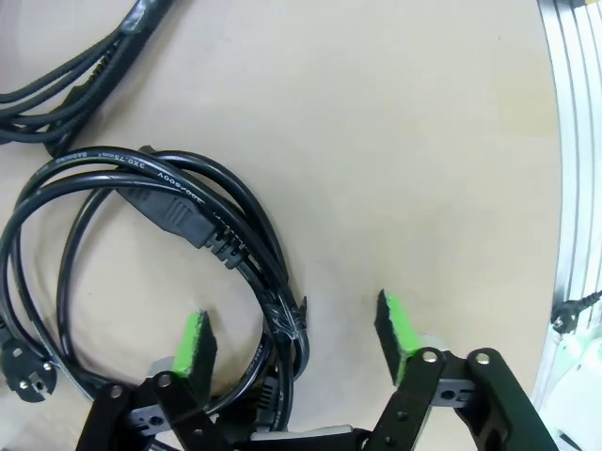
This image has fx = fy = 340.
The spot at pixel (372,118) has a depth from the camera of 13.4 cm.
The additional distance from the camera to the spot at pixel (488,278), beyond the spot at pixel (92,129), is 2.5 cm.
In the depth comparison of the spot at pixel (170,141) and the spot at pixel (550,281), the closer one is the spot at pixel (170,141).
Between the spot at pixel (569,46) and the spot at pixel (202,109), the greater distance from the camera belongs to the spot at pixel (569,46).
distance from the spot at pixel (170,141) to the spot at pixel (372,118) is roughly 8.5 cm
